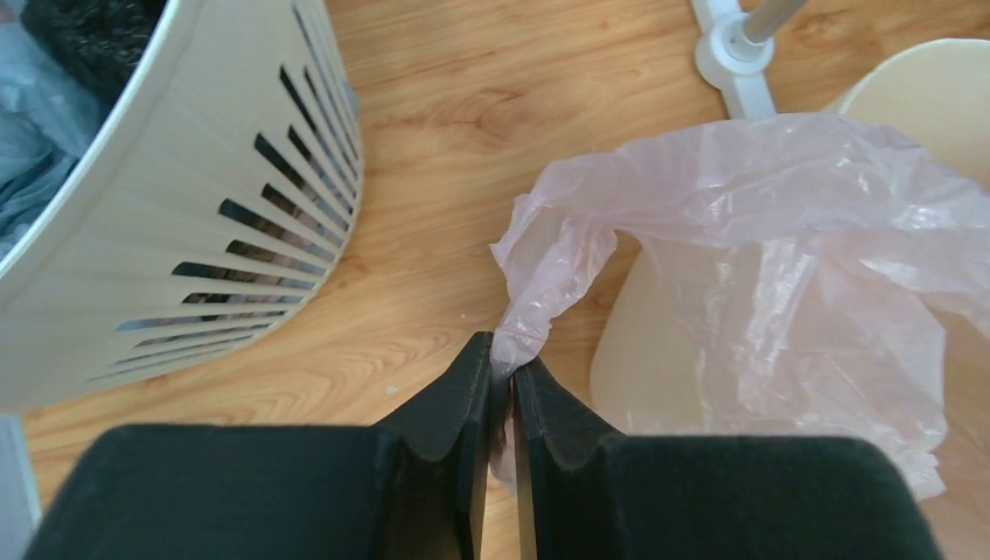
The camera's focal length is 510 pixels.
### Can you tell me whether the basket at (183, 244) or the beige bin at (922, 93) is farther from the gripper's fingertips?
The beige bin.

### Within the camera frame, is the trash bag at (806, 195) situated up or down from the beige bin at (922, 93)?
Down.

### Compared to the basket at (183, 244), is the trash bag at (806, 195) more to the left or to the right in this photo?
Right.

